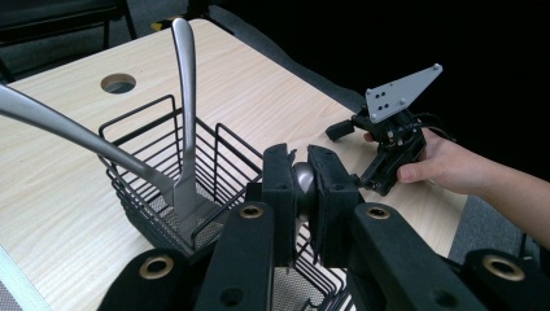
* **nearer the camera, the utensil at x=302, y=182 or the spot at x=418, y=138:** utensil at x=302, y=182
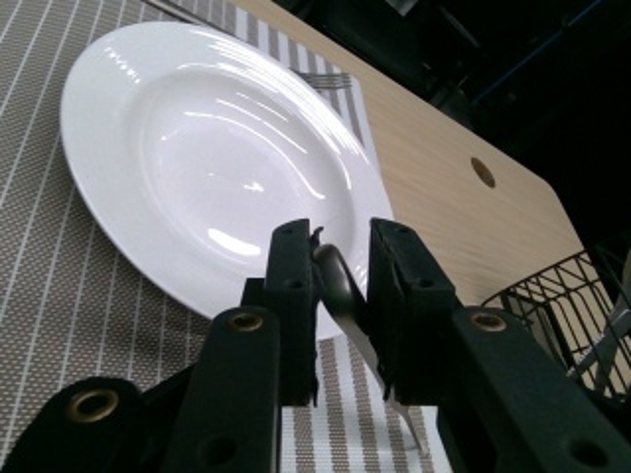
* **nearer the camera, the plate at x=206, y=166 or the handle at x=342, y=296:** handle
